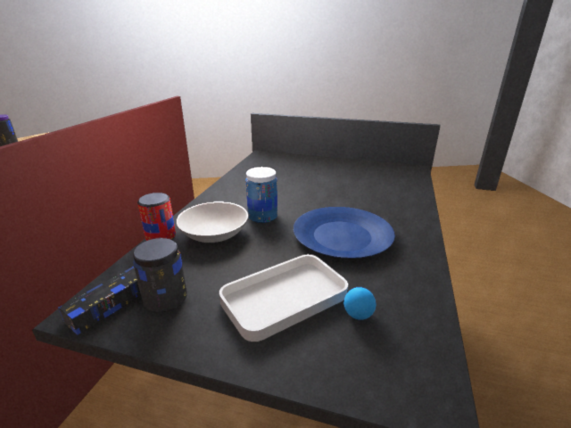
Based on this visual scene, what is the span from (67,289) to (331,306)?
895 mm

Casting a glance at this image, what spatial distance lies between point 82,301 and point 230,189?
2.018 ft

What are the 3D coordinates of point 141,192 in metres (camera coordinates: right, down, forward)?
(-0.572, -0.087, 1.384)

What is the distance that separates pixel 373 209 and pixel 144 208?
0.628 meters

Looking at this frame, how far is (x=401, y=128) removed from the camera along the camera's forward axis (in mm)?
1326

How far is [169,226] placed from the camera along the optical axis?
0.858 m

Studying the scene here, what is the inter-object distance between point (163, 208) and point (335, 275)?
0.431 meters

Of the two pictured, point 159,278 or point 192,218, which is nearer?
point 159,278

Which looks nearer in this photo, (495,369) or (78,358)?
(78,358)

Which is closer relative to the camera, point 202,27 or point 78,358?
point 78,358

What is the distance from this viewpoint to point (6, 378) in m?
0.951

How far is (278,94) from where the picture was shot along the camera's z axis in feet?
9.303

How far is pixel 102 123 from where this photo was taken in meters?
1.150

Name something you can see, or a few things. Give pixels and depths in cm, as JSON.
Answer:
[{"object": "bowl", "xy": [212, 221], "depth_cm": 95.0}, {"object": "ball", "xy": [359, 303], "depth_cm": 60.7}, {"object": "plate", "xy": [343, 232], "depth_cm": 90.6}, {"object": "jar", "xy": [261, 194], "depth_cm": 91.3}]

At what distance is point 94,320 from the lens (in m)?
0.625

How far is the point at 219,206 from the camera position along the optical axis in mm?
964

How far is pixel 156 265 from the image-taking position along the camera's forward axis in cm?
60.5

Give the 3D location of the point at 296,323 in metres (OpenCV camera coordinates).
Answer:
(0.020, 0.197, 0.629)
